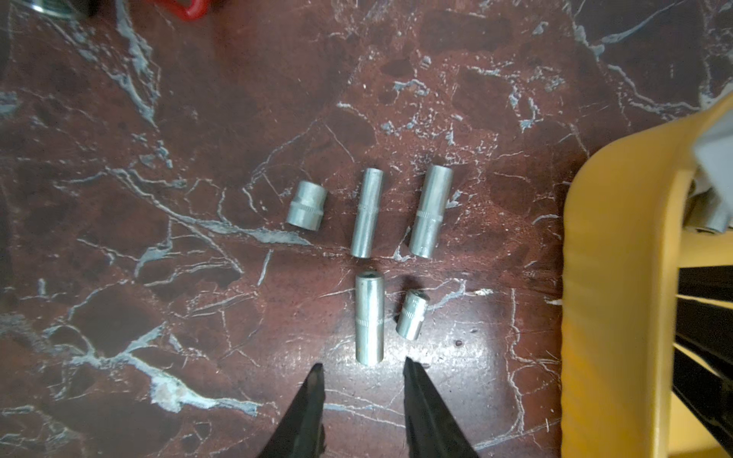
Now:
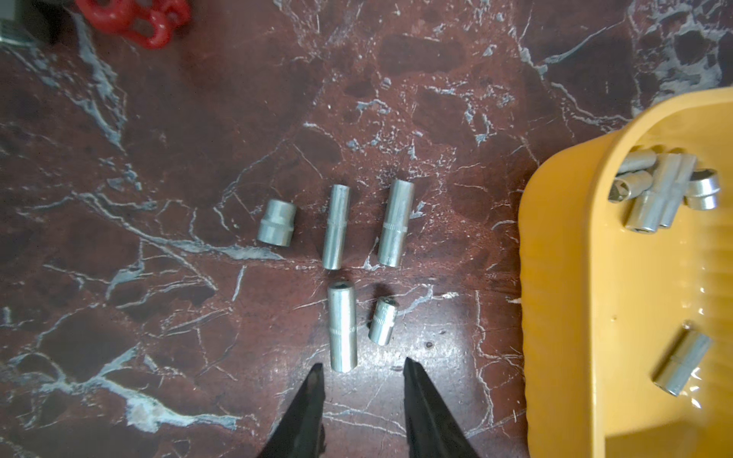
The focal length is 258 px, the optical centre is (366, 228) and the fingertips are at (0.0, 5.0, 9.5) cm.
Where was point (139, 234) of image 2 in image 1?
[169, 212]
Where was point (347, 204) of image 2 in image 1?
[380, 190]
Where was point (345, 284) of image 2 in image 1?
[373, 273]
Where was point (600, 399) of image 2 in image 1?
[662, 413]
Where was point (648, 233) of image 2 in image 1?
[712, 234]
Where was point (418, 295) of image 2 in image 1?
[449, 290]
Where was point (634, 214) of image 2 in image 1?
[696, 214]
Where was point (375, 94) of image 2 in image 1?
[414, 73]
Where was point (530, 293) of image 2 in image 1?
[574, 294]
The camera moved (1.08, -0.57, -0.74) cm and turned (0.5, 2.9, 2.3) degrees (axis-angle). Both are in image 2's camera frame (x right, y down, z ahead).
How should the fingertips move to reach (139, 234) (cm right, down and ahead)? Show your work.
Same point in image 1: (169, 212)
Lens distortion: small, but non-square pixels can throw off triangulation
Depth by eye ≈ 14.9 cm
Right of the camera = (x - centre x) * depth / focal length = (139 - 366) * 14.9 / 258 = -13.1 cm
Down from the camera = (y - centre y) * depth / focal length = (234 - 228) * 14.9 / 258 = 0.3 cm
Offset = (right, down, depth) - fingertips = (-13.1, 0.3, 14.9) - (0.0, 5.0, 9.5) = (-13.1, -4.7, 5.4) cm
Between the fingers? no
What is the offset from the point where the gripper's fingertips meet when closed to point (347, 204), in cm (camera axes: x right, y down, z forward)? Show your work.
Same point in image 1: (380, 190)
Lens distortion: small
Corrected for the turn = (380, 190) rotated by (-0.5, -2.9, -2.3) degrees = (365, 192)
Parallax in x = 365 - 347 = 18 px
Pixels from centre = 365 - 366 = -1 px
Depth = (focal length * move right - pixels from centre * move ahead) / parallax = (258 * 1.08 - (-1) * (-0.74)) / 18 = (278.64 - 0.74) / 18 = 277.9 / 18 = 15.4 cm
Right of the camera = (x - centre x) * depth / focal length = (347 - 366) * 15.4 / 258 = -1.1 cm
Down from the camera = (y - centre y) * depth / focal length = (204 - 228) * 15.4 / 258 = -1.4 cm
Offset = (right, down, depth) - fingertips = (-1.1, -1.4, 15.4) - (0.0, 5.0, 9.5) = (-1.1, -6.4, 5.9) cm
Between the fingers? no
